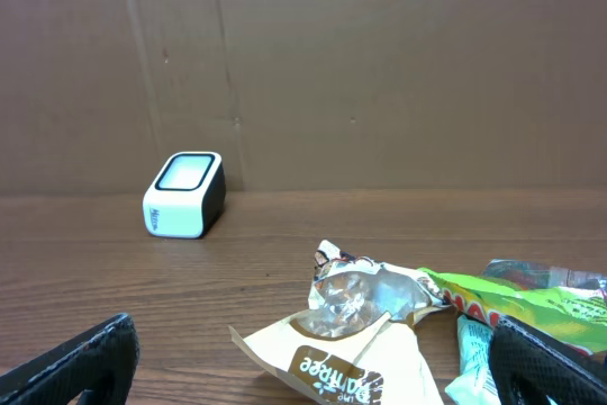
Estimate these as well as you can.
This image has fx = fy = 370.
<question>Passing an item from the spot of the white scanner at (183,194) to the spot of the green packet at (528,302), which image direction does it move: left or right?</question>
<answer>right</answer>
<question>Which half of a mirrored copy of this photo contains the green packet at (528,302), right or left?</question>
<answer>left</answer>
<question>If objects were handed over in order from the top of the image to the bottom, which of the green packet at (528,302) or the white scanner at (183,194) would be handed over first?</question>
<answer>the white scanner</answer>
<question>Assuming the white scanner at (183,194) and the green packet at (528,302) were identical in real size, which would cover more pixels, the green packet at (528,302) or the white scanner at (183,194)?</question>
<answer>the green packet</answer>
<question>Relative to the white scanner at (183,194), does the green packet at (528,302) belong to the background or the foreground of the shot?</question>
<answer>the foreground</answer>
